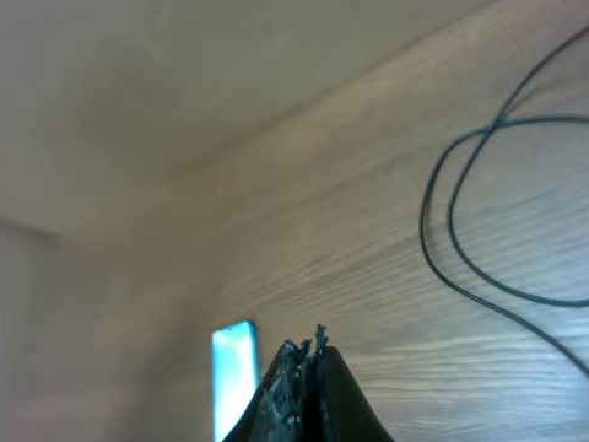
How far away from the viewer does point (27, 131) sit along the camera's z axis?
2.253 ft

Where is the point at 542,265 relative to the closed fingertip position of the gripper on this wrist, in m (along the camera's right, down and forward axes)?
(0.218, 0.006, 0.248)

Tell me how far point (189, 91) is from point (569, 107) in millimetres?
492

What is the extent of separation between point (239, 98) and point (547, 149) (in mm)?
426

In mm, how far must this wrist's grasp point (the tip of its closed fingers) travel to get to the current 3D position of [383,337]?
345

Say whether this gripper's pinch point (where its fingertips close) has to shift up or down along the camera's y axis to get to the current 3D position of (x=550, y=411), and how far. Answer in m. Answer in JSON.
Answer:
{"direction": "down", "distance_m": 0.119}

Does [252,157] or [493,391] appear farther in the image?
[252,157]

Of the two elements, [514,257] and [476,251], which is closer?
[514,257]

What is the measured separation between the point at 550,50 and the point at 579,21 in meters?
0.04

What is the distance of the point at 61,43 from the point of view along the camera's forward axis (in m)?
0.53

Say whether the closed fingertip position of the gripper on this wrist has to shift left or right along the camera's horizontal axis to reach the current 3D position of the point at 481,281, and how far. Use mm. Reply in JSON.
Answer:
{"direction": "right", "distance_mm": 174}

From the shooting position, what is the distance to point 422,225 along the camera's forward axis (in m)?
0.42

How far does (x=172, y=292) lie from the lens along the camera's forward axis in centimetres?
67.4

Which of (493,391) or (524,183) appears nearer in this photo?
(493,391)

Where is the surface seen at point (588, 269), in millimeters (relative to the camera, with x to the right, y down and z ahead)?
(248, 41, 320)

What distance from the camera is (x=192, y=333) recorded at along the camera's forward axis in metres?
0.61

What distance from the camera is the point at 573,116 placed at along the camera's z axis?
1.197ft

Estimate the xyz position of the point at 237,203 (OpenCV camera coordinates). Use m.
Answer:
(-0.090, -0.028, 0.644)

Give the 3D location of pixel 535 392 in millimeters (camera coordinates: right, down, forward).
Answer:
(200, 142, 316)

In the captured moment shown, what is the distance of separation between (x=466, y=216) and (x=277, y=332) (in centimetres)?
26.8

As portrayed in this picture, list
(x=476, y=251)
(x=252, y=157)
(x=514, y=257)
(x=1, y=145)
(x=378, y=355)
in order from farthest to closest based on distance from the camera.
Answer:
1. (x=1, y=145)
2. (x=252, y=157)
3. (x=378, y=355)
4. (x=476, y=251)
5. (x=514, y=257)

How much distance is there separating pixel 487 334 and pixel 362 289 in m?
0.14

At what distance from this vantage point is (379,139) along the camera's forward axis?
19.91 inches

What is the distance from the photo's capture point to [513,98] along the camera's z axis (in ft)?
1.34

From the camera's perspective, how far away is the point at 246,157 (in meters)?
0.67

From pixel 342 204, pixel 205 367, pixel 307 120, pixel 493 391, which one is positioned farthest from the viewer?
pixel 307 120

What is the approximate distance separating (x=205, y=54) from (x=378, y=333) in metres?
0.42
